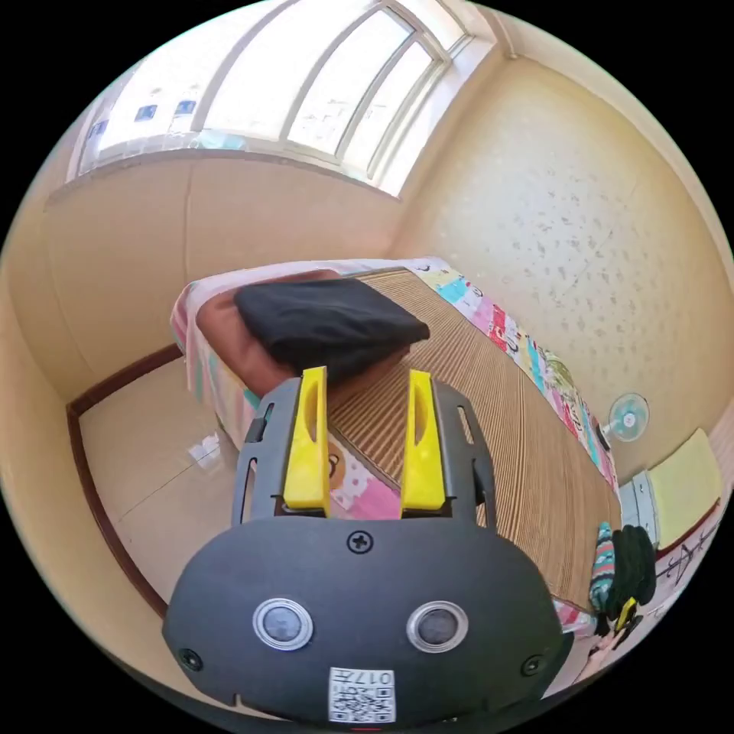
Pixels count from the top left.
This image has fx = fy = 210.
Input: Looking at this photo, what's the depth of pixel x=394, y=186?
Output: About 109 cm
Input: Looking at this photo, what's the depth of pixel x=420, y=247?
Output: About 135 cm
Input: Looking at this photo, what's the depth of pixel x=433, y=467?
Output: About 7 cm
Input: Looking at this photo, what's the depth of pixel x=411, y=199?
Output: About 122 cm
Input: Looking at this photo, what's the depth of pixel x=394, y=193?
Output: About 112 cm
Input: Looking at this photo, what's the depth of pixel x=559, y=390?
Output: About 95 cm
